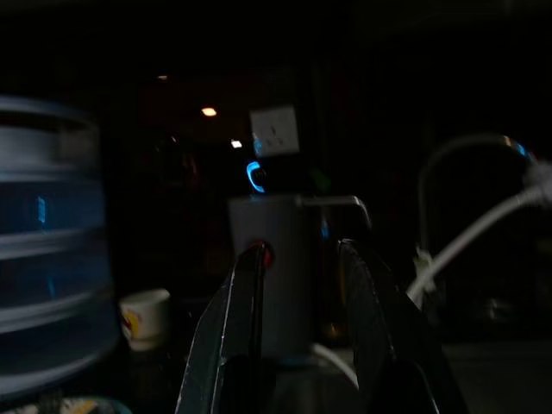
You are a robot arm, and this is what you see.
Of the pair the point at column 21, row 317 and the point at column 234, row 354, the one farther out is the point at column 21, row 317.
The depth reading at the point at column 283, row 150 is six hundred forty-eight millimetres.
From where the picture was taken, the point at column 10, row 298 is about five hundred millimetres away.
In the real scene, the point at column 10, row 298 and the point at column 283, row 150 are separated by four hundred eighty-nine millimetres, point to point.
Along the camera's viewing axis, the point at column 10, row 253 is four hundred seventy millimetres out.
